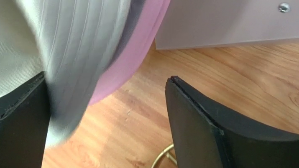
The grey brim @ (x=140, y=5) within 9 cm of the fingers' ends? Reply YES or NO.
YES

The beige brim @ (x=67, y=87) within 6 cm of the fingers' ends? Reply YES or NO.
YES

